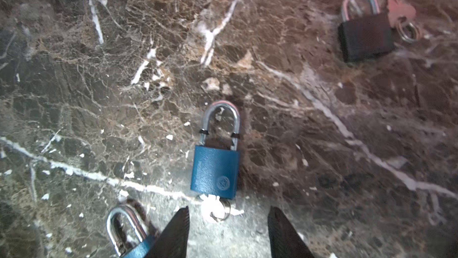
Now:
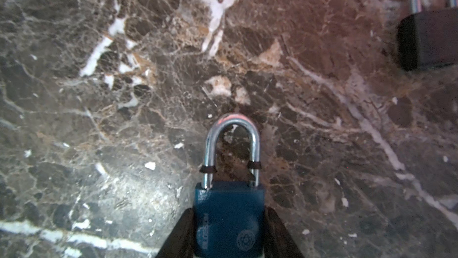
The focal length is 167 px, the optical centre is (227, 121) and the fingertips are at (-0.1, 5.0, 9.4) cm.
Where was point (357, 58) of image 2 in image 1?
[307, 57]
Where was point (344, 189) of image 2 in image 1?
[303, 152]
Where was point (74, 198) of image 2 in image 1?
[126, 158]
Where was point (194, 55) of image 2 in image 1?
[195, 65]
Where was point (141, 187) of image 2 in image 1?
[164, 151]
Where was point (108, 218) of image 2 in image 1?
[144, 171]
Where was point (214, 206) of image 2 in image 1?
[204, 157]
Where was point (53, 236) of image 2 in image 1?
[113, 182]
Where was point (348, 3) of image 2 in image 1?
[298, 20]
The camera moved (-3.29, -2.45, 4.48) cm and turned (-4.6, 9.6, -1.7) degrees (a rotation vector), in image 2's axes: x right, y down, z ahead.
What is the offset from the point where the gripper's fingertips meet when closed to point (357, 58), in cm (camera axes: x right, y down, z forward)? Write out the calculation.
Same point in image 1: (307, 57)
Lens distortion: small
Without the rotation = (307, 57) rotated by (4.6, -9.6, 1.7) degrees = (279, 48)
Parallax in x = 279 - 357 = -78 px
Pixels from centre = 279 - 227 = 52 px
Depth = (focal length × move right - pixels from centre × move ahead) / parallax = (167 × (-3.29) - 52 × 4.48) / (-78) = (-549.43 - 232.96) / (-78) = -782.39 / (-78) = 10.0 cm
Right of the camera ≈ 7.8 cm
Down from the camera ≈ -3.5 cm
Offset = (right, down, depth) - fingertips = (7.8, -3.5, 10.0) - (-0.1, 5.0, 9.4) = (7.9, -8.5, 0.6) cm
Would closing now pinch that exact spot? no
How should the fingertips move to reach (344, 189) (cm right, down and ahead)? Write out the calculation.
Same point in image 1: (303, 152)
Lens distortion: small
Without the rotation = (303, 152) rotated by (4.6, -9.6, 1.7) degrees = (270, 139)
Parallax in x = 270 - 344 = -74 px
Pixels from centre = 270 - 227 = 43 px
Depth = (focal length × move right - pixels from centre × move ahead) / parallax = (167 × (-3.29) - 43 × 4.48) / (-74) = (-549.43 - 192.64) / (-74) = -742.07 / (-74) = 10.0 cm
Right of the camera ≈ 7.0 cm
Down from the camera ≈ 3.8 cm
Offset = (right, down, depth) - fingertips = (7.0, 3.8, 10.0) - (-0.1, 5.0, 9.4) = (7.1, -1.2, 0.6) cm
Would closing now pinch that exact spot? no
